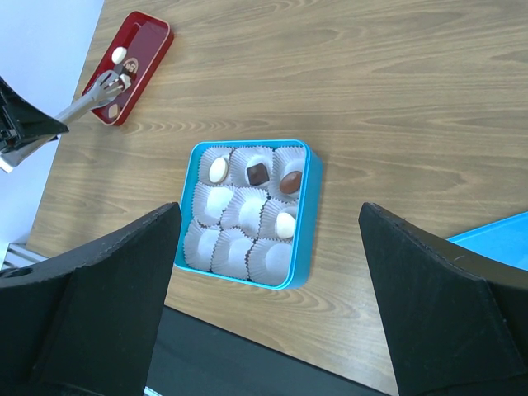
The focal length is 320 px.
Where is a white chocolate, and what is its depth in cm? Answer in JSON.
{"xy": [219, 167], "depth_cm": 49.6}
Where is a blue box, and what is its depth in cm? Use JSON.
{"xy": [312, 175], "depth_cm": 40.5}
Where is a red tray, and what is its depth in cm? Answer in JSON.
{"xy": [147, 36], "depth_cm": 68.6}
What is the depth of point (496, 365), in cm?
6.6
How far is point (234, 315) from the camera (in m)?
0.451
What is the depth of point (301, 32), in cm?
50.3
